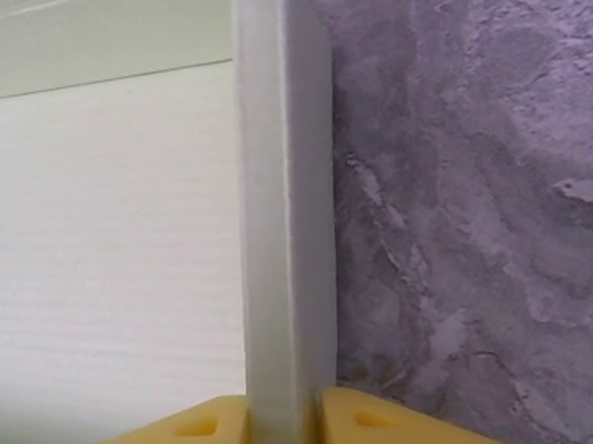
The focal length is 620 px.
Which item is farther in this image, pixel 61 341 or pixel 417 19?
pixel 61 341

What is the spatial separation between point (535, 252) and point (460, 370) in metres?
0.025

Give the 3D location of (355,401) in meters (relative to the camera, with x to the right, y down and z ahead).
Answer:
(0.008, 0.025, 0.087)

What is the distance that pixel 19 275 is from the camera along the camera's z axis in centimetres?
15.2

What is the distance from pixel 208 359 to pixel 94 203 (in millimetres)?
45

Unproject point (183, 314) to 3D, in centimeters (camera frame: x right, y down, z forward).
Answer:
(-2.5, 2.0, 13.8)

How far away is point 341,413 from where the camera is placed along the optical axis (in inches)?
3.30

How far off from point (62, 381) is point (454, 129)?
0.108m

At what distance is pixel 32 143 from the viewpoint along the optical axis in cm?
14.8

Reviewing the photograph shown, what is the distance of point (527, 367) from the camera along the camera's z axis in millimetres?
110

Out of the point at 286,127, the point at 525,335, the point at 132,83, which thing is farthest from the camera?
the point at 132,83

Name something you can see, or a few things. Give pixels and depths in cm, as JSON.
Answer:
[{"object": "box", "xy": [56, 265], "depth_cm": 14.8}]

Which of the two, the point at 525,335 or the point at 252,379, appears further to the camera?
the point at 525,335

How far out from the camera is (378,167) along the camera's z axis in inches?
4.78

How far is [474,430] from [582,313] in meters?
0.028

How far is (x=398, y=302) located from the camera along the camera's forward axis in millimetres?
120

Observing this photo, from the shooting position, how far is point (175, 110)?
134 mm

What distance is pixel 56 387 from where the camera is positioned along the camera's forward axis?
151 mm
